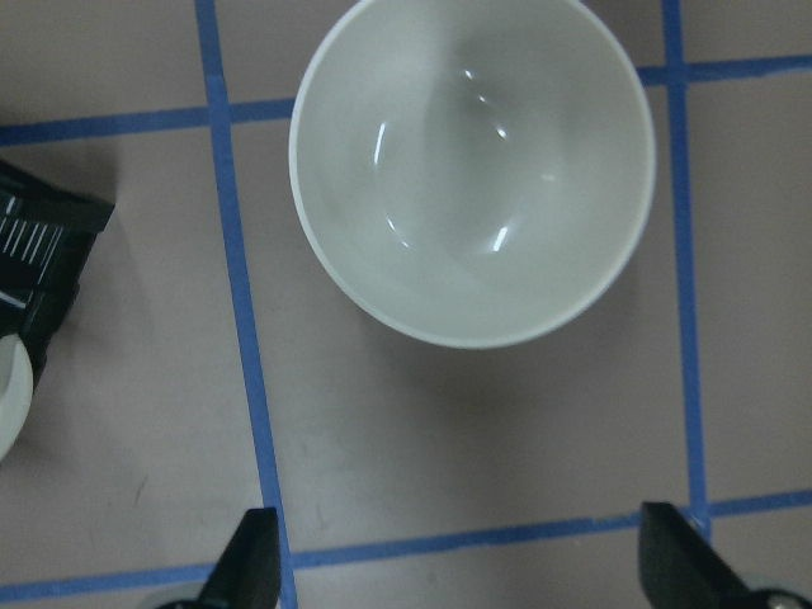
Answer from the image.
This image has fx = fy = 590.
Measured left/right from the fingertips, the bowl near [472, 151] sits 1.9 cm to the right.
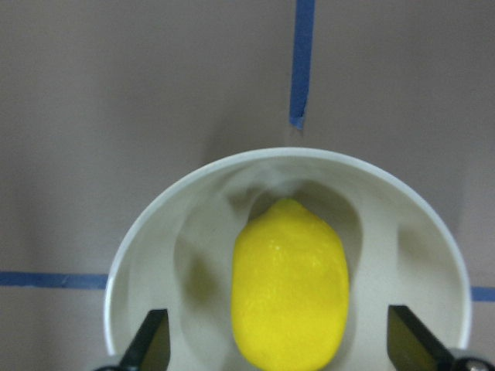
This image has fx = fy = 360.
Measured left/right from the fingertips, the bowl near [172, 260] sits 5.2 cm to the left.
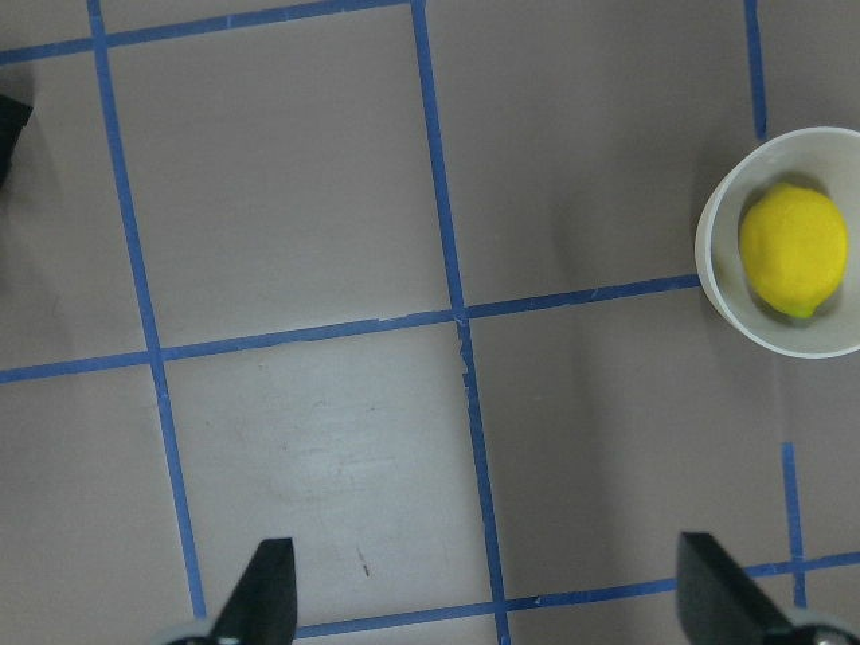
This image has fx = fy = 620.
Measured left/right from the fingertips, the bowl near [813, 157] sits 24.8 cm to the right.
